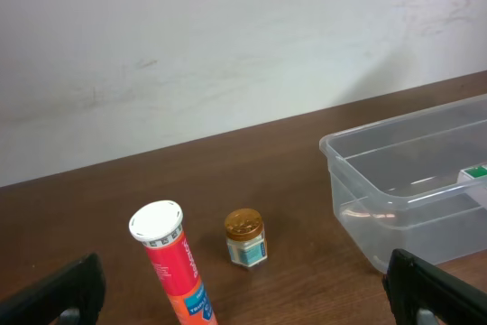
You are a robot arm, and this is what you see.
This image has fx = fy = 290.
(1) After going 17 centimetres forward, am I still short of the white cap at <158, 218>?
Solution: Nope
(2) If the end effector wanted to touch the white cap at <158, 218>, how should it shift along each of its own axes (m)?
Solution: Left 0.054 metres, then down 0.036 metres, then forward 0.074 metres
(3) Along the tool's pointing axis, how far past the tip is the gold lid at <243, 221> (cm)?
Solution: 16.7 centimetres
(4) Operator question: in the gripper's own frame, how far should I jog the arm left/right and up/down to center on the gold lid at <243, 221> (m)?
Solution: Left 0.004 metres, then down 0.109 metres
